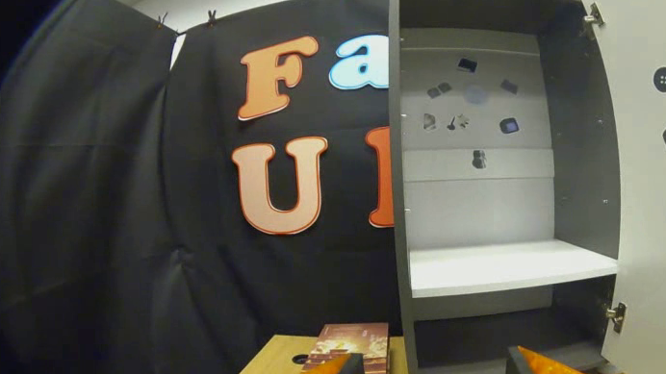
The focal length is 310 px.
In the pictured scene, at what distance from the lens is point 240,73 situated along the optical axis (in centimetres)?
101.0

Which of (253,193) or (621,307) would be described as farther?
(253,193)

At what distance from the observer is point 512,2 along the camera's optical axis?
0.446m

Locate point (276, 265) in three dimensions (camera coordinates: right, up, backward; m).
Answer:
(-0.187, -0.270, -0.933)

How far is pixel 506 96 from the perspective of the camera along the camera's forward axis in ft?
2.042

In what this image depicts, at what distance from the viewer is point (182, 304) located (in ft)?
2.922

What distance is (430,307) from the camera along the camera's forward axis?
60.1 centimetres

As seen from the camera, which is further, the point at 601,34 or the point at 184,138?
the point at 184,138

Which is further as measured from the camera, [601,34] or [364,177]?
[364,177]

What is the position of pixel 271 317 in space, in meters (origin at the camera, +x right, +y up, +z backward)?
(-0.232, -0.476, -0.938)

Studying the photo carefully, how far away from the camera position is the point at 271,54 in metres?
0.992

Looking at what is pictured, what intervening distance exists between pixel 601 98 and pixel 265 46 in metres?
1.035

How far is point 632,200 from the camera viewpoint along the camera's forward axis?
285mm

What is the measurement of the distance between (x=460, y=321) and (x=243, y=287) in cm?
71.4

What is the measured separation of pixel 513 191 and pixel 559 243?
17.4 cm

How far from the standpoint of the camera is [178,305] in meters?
0.879

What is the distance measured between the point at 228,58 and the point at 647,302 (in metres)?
1.369

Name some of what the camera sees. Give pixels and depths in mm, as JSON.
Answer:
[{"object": "shelf", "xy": [509, 263], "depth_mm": 426}, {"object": "cabinet", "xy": [490, 185], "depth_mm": 623}]
